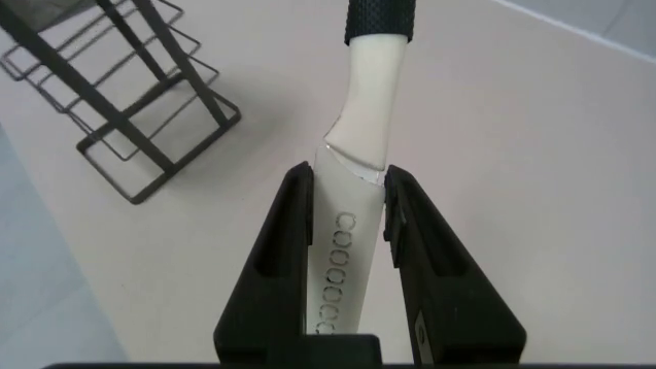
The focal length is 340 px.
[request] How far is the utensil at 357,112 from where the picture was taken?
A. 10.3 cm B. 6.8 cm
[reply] A.
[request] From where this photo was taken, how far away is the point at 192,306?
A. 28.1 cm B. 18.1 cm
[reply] A.
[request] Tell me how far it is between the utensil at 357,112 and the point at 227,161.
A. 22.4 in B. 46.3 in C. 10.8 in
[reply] C.
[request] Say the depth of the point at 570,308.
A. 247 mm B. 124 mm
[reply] A.
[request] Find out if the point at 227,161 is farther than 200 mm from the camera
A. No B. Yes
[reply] B.
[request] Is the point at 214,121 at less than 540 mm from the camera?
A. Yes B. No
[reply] A.
